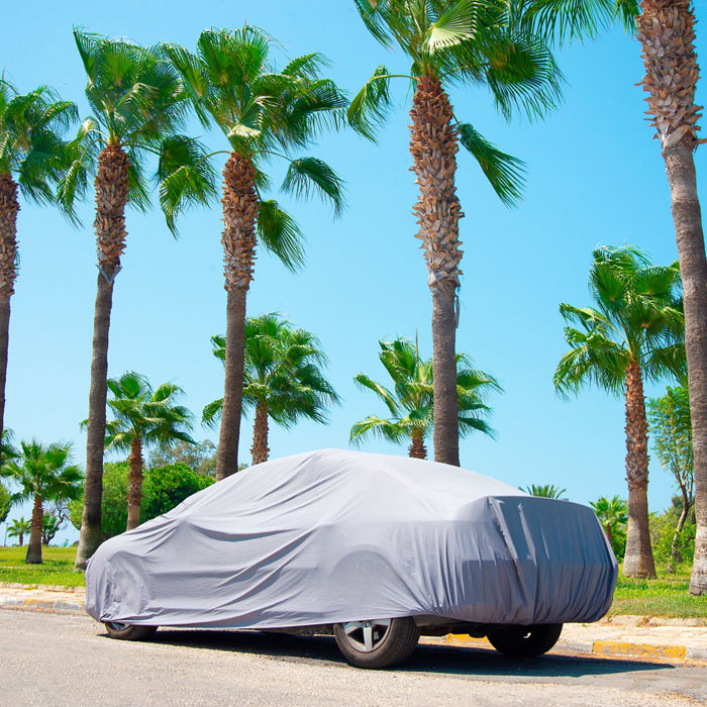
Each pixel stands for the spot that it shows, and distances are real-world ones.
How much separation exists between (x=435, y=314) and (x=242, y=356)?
507 centimetres

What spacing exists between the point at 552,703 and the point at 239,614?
2847 millimetres

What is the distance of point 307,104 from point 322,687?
46.9 feet

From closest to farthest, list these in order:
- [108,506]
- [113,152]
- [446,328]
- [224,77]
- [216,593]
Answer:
[216,593], [446,328], [224,77], [113,152], [108,506]

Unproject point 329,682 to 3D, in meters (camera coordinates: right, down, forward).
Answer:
(-0.16, 2.22, 5.55)

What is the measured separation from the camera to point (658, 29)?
42.3 ft

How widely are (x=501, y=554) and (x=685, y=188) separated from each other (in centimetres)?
844

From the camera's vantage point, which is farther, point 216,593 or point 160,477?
point 160,477

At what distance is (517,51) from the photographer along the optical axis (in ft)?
47.6

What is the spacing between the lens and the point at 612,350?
22031 mm

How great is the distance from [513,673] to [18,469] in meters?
37.5

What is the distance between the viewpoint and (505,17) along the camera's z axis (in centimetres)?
1390

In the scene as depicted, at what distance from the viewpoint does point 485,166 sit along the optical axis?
50.2 feet

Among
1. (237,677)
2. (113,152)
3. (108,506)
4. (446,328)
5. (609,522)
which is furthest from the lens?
(108,506)

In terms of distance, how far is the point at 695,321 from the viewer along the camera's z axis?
12.0 meters

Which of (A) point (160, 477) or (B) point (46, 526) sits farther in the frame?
(B) point (46, 526)

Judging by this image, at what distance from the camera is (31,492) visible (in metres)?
39.2

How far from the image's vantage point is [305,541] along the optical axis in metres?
6.61

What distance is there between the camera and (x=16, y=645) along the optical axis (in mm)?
7199

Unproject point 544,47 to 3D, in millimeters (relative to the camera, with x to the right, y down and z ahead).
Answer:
(3417, -5454, 14688)

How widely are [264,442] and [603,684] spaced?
2393cm

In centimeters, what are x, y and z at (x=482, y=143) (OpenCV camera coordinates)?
(241, -392, 1538)
